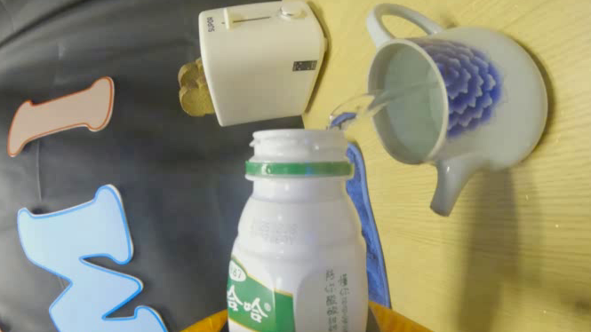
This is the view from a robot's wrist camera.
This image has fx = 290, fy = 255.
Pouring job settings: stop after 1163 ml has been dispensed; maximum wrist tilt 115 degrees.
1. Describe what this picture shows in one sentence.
A white plastic bottle with a green band is held in front of the camera, pouring clear liquid into an open teapot with a blue flower design, with a toaster and large cut-out letters nearby.
2. what depth is point (367, 5) at
In mm, please. Roughly is fine. Just the number.
280
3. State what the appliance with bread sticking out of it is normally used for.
Toasting bread
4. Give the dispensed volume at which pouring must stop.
1163 ml
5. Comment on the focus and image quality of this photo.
Slightly soft and hazy
